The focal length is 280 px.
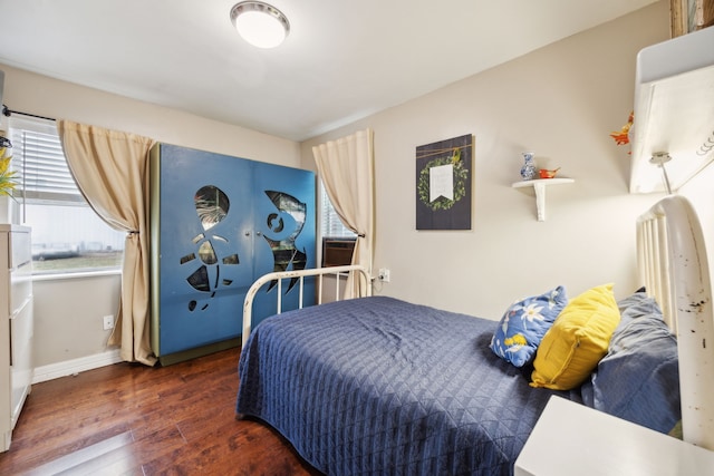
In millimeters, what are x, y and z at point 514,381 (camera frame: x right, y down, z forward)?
(553, 504, 996)

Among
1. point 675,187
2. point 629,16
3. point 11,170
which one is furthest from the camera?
point 11,170

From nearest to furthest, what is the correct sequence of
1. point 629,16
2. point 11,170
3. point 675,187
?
point 675,187, point 629,16, point 11,170

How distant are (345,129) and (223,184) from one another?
1343 millimetres

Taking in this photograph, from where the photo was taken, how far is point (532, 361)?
105 cm

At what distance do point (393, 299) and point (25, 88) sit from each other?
311 cm

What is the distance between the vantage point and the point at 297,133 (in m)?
3.28

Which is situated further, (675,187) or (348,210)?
(348,210)

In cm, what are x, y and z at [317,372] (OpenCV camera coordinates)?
(-17, 58, 123)

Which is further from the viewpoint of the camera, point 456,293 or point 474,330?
point 456,293

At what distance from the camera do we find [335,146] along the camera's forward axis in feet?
9.75

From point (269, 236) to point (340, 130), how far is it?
136cm

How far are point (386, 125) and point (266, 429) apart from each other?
2.48 metres

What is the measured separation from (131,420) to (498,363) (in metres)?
2.07

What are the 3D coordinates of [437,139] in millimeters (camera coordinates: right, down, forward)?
(643, -780, 2258)

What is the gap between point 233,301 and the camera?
8.70ft

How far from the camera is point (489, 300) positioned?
77.7 inches

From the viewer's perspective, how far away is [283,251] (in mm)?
3049

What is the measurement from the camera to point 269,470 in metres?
1.35

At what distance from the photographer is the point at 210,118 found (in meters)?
2.88

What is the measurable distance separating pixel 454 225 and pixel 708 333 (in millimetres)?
1695

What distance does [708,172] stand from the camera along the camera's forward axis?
34.4 inches

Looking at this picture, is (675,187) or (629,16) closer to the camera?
(675,187)
